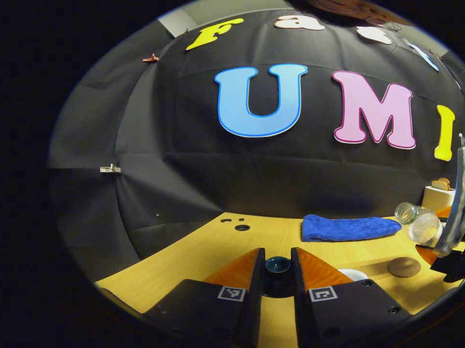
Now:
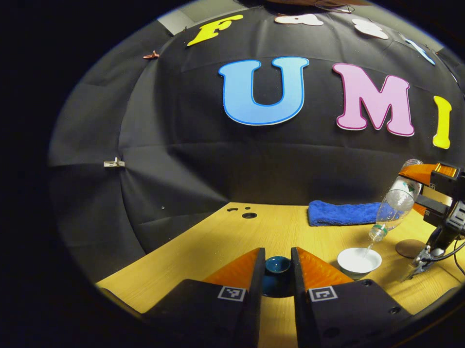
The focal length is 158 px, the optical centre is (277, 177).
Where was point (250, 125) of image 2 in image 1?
[245, 137]
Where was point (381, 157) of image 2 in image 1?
[379, 171]
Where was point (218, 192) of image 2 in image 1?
[213, 203]
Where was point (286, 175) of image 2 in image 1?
[281, 188]
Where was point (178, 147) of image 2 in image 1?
[173, 156]
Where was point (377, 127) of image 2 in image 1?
[377, 140]
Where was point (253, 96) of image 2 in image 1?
[248, 106]
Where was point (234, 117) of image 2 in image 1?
[228, 128]
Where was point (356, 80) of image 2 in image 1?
[356, 89]
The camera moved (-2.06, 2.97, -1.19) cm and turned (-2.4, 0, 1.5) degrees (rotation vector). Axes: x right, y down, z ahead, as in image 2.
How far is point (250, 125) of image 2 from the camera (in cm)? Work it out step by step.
In image 1: (245, 137)
Lens distortion: too large to triangulate
Depth ≈ 50.8 cm
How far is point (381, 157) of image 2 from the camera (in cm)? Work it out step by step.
In image 1: (379, 171)
Lens distortion: too large to triangulate
Depth ≈ 49.8 cm
